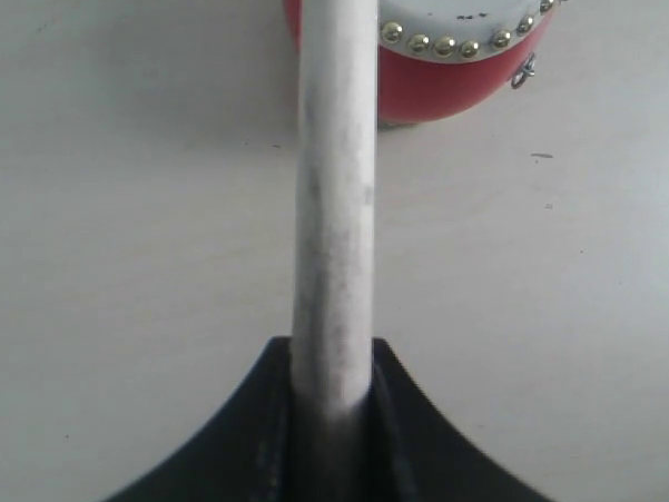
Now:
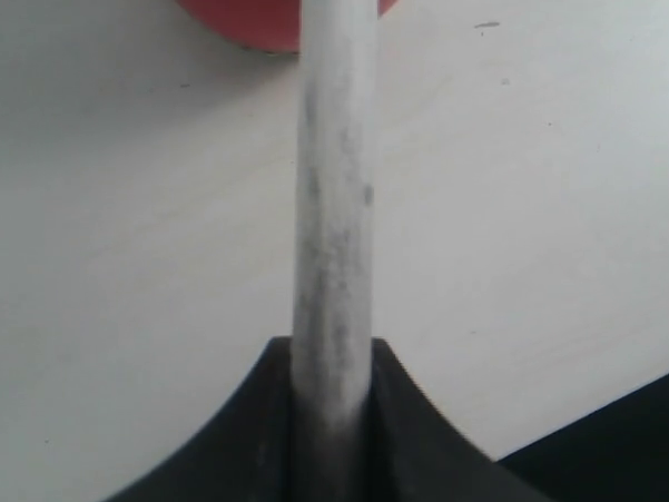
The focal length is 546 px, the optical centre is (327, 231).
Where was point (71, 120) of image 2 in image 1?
[173, 154]
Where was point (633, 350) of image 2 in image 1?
[628, 476]
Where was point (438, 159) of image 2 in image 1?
[479, 259]
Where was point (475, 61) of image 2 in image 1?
[526, 183]
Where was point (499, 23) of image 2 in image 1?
[552, 156]
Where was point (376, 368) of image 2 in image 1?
on the gripper
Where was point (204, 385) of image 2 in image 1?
hidden
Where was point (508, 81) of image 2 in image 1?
[551, 206]
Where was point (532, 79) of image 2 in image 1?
[573, 209]
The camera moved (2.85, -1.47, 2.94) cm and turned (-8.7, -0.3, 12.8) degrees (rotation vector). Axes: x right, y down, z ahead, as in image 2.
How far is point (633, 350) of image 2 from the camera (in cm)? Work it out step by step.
Match in image 1: (628, 476)
Lens distortion: small
Without the rotation = (628, 476) rotated by (8.7, 0.3, -12.8) degrees = (654, 315)
Shift in y = 315 - 350 = -35 px
Pixels from centre = 315 - 231 = 84 px
Depth = (focal length × move down - pixels from centre × move ahead) / shift = (546 × (-1.47) - 84 × 2.94) / (-35) = (-802.62 - 246.96) / (-35) = -1049.58 / (-35) = 30.0 cm
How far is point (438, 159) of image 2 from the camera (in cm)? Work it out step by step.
Match in image 1: (479, 259)
Lens distortion: small
Without the rotation = (479, 259) rotated by (8.7, 0.3, -12.8) degrees = (477, 141)
Shift in x = 477 - 438 = 39 px
Pixels from centre = 477 - 327 = 150 px
Depth = (focal length × move right - pixels from centre × move ahead) / shift = (546 × 2.85 - 150 × 2.94) / 39 = (1556.1 - 441) / 39 = 1115.1 / 39 = 28.6 cm
